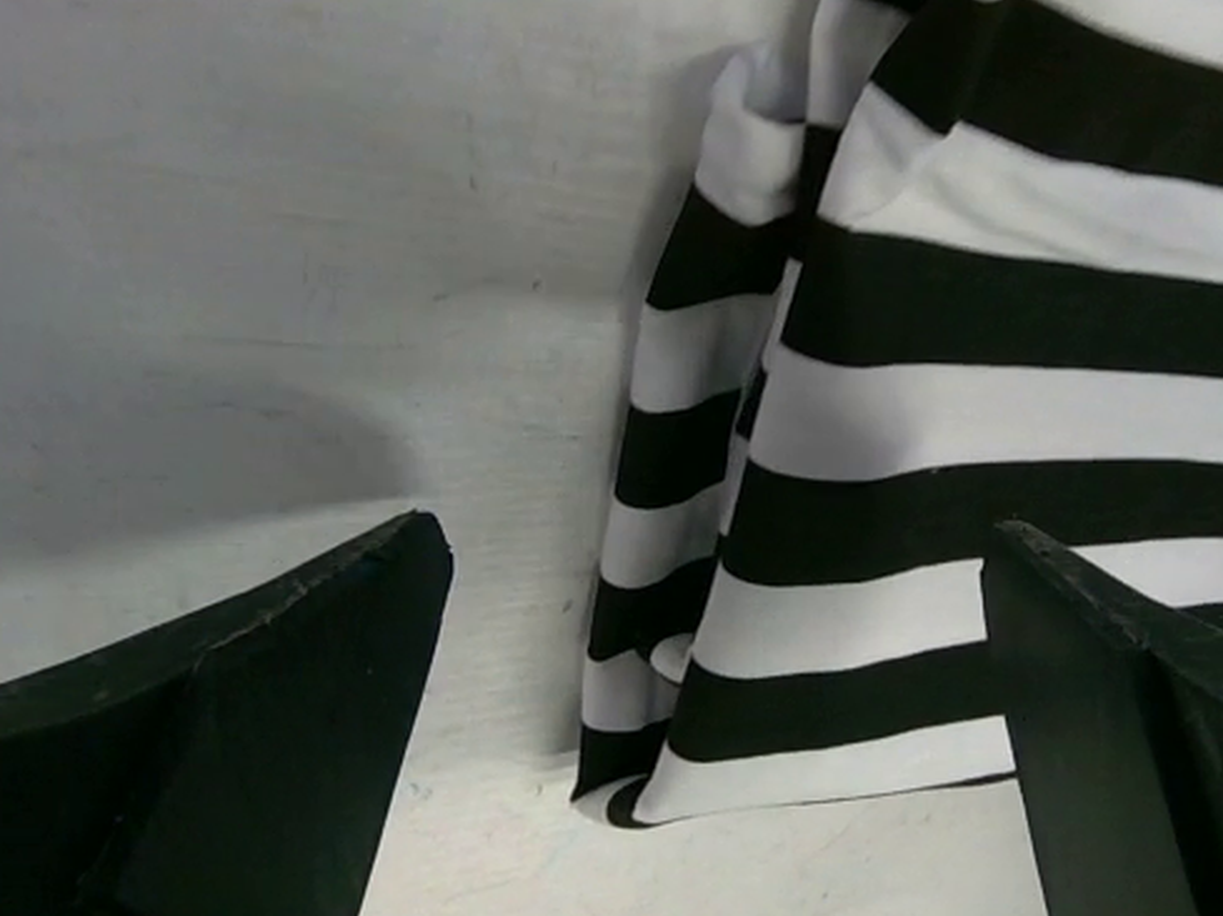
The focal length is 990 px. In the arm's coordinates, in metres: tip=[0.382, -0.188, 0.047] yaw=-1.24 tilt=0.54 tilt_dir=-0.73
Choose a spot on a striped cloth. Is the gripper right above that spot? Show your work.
Striped cloth: at (1149, 241)
Going straight down, the gripper lands at: (645, 455)
Error right in the picture ≈ 0.089 m
Error up in the picture ≈ 0.028 m
Picture right, in the arm's axes = (cos(yaw), sin(yaw)) = (cos(-1.24), sin(-1.24)) = (0.325, -0.946)
Picture up, in the arm's axes = (-sin(yaw), cos(yaw)) = (0.946, 0.325)
Move = error right × picture right + error up × picture up = 0.089 × (0.325, -0.946) + 0.028 × (0.946, 0.325) = (0.055, -0.075) m
Goal = tip + move = (0.382, -0.188) + (0.055, -0.075) = (0.437, -0.263) m
Length of the move = √(0.055² + (-0.075)²) = 0.093 m
Lined up (within 0.02 m)? 0.093 ≥ 0.02, so no
